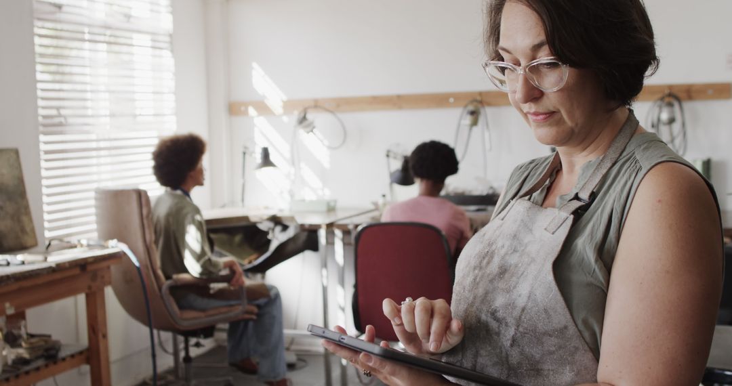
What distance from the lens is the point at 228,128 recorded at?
516 centimetres

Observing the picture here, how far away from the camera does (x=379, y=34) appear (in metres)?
4.72

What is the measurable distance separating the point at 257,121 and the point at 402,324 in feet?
13.6

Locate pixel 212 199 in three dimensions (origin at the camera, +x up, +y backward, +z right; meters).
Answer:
(-0.05, -5.17, -1.11)

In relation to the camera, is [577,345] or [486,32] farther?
[486,32]

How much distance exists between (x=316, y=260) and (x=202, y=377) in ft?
3.62

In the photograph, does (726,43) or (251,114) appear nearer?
(726,43)

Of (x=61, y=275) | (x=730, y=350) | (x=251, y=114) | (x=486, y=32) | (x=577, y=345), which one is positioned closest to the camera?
(x=577, y=345)

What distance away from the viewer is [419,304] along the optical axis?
1.05m

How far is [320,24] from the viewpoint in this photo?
487 cm

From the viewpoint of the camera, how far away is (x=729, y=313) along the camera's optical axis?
8.56ft

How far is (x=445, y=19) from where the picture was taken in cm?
456

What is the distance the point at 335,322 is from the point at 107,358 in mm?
1909

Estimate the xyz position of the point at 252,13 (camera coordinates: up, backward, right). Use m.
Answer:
(1.28, -5.07, -0.81)

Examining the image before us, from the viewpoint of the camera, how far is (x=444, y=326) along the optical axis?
3.43 feet

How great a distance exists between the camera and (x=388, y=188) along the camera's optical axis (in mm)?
4766

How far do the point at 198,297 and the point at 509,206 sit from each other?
9.05 ft

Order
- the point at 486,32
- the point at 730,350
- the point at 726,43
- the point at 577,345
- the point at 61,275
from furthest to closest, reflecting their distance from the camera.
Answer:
the point at 726,43
the point at 61,275
the point at 730,350
the point at 486,32
the point at 577,345

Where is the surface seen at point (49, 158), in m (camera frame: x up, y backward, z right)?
(0.18, -3.70, -1.64)

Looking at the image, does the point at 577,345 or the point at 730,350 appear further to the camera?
the point at 730,350

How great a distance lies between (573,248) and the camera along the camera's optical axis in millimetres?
949

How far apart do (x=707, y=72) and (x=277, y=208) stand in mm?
2780

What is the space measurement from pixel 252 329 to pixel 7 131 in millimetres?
1580
